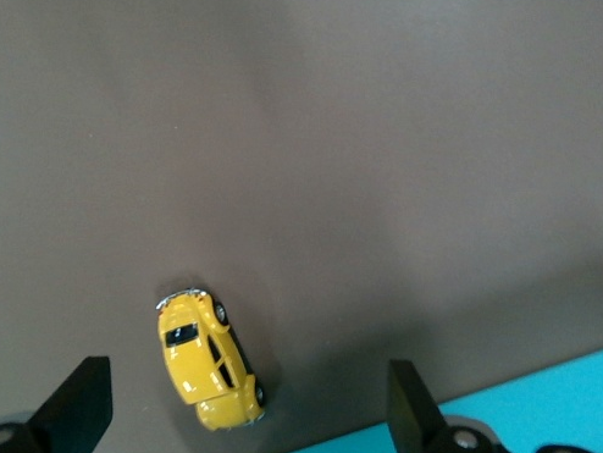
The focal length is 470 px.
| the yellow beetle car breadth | 5.1 centimetres. |
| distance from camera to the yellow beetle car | 31.9 centimetres. |
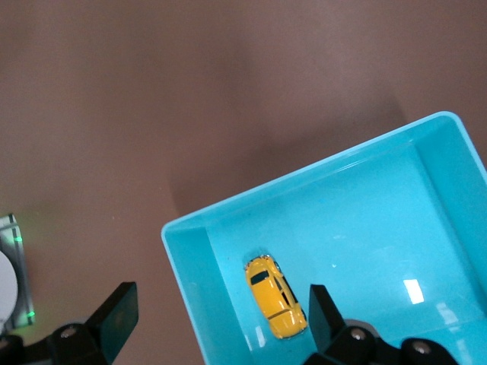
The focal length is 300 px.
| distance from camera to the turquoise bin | 35.1 centimetres. |
